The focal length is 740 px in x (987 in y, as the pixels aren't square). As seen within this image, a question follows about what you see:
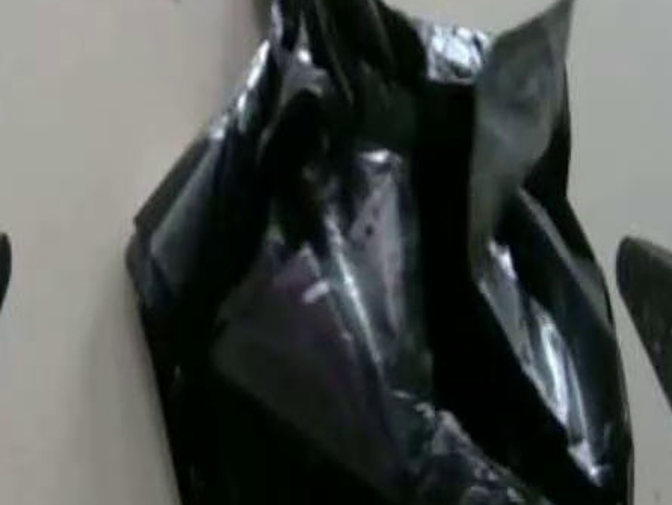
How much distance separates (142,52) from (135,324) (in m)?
0.10

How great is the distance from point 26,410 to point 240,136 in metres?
0.14

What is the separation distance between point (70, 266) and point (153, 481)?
96 mm

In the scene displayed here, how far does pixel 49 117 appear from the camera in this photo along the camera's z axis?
0.32 meters

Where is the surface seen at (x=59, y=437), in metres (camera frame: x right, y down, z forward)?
(-0.132, 0.066, 0.339)

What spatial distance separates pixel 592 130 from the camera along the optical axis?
567mm

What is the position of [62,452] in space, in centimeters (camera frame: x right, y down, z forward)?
(-13.1, 7.2, 34.0)

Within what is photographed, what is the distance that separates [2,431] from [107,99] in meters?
0.12

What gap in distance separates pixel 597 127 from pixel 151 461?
14.94 inches

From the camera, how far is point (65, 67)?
321 millimetres

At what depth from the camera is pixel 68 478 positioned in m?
0.34

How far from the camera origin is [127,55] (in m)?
0.34

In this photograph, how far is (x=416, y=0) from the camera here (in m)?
0.44

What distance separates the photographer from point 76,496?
34.7cm

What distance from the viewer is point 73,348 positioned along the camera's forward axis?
1.108 feet

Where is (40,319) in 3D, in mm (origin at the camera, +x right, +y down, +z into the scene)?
(-136, 23, 326)

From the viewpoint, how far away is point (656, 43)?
60.8 centimetres
